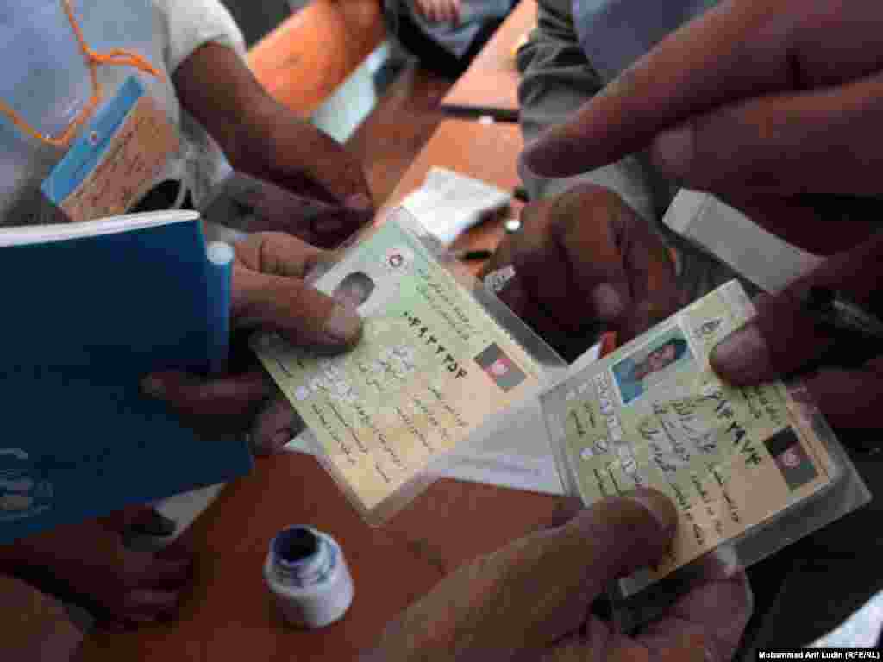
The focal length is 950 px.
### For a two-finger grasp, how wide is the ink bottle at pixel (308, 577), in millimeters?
Close to 41 millimeters.

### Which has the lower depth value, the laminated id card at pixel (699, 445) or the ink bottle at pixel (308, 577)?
The laminated id card is in front.

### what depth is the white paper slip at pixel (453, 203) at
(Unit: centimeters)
72.7 centimeters, roughly.

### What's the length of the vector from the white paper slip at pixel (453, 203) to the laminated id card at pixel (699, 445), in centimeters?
roughly 35.9 centimeters

